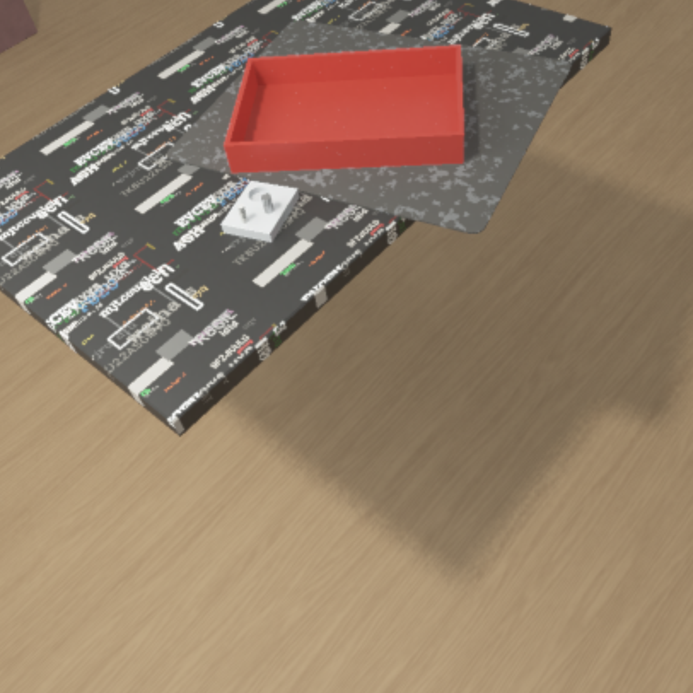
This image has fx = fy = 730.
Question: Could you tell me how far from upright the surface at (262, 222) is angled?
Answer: 88°.

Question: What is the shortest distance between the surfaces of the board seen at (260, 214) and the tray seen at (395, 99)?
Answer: 2.9 cm.

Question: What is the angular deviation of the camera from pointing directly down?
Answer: 39°.

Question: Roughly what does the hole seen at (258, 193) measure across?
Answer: 2.5 cm.

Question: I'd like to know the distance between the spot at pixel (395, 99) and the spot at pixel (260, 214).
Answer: 26.1 cm.

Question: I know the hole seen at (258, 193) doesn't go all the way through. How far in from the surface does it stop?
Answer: 0.8 cm.

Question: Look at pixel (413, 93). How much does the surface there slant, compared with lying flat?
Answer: 0°.

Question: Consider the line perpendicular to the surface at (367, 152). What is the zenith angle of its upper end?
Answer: 90°.

